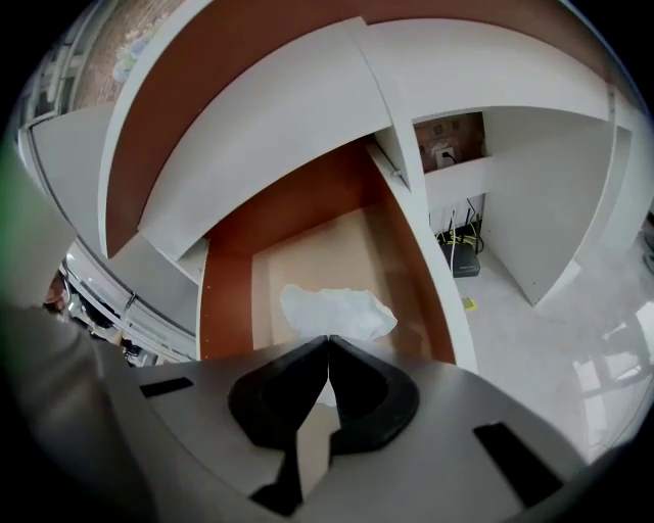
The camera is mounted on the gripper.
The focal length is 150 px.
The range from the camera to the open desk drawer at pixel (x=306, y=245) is 26 cm.
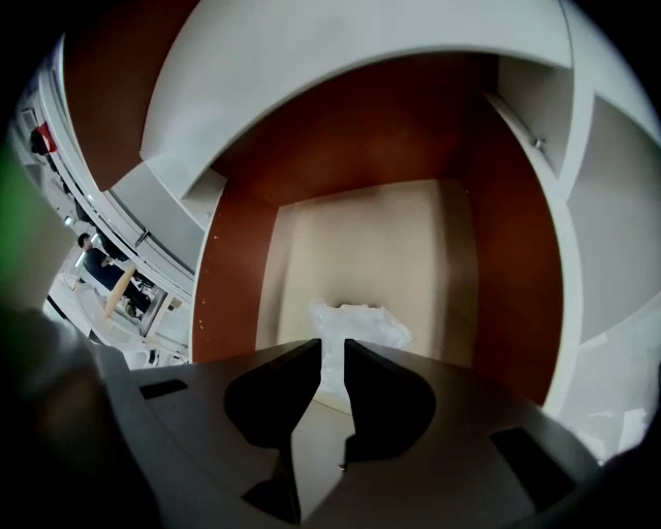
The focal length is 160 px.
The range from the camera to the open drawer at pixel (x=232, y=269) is 19 cm.
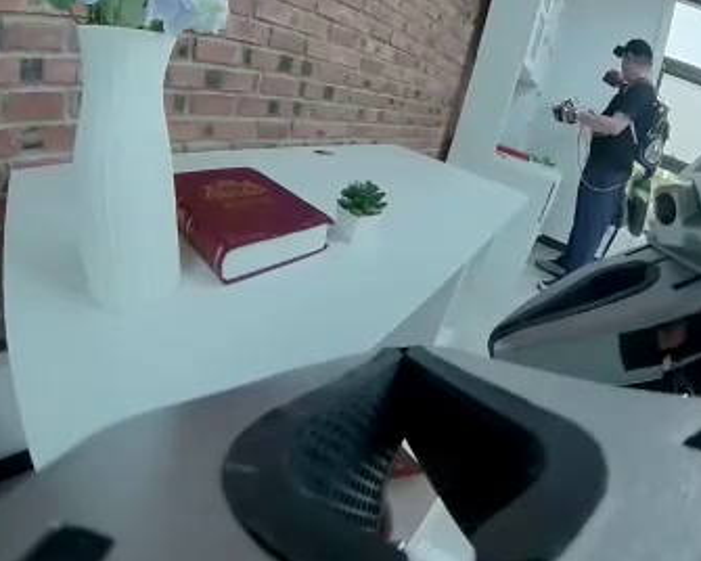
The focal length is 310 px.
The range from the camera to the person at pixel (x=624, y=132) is 121 cm.
